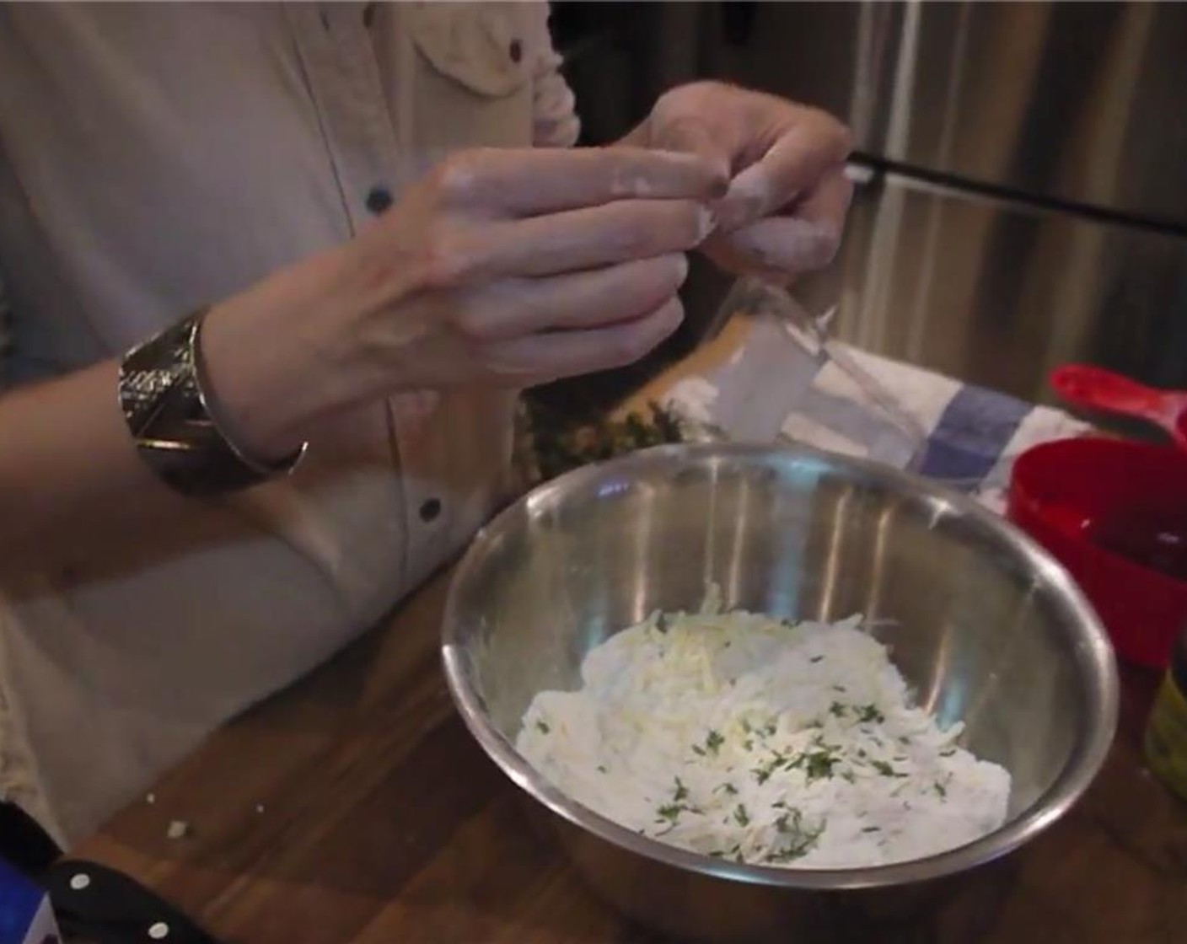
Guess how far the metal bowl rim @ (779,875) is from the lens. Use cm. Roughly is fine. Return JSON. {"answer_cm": 69}
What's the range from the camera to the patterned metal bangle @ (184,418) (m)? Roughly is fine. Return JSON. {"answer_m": 0.74}
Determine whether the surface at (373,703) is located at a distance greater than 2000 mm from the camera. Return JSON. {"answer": false}
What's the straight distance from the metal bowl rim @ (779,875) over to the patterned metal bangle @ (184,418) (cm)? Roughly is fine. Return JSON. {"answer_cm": 25}
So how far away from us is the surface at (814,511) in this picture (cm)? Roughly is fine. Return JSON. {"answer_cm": 88}
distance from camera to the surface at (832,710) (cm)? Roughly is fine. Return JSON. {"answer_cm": 83}
